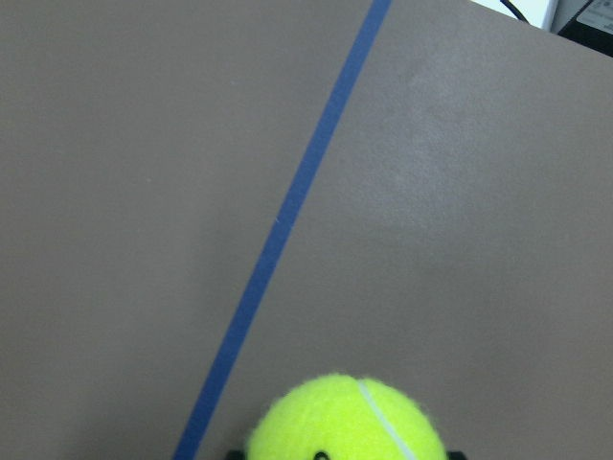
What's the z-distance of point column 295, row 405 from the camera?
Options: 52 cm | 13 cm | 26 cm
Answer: 13 cm
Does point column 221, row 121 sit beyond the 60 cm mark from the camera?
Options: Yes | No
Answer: No
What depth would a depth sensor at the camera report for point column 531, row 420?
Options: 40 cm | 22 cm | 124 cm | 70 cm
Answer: 22 cm
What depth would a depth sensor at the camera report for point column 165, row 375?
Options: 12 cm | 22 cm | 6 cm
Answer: 22 cm
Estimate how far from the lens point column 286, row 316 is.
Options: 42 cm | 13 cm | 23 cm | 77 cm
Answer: 23 cm
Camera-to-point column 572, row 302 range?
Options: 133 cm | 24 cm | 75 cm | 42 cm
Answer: 24 cm
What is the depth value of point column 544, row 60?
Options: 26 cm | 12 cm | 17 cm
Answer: 26 cm
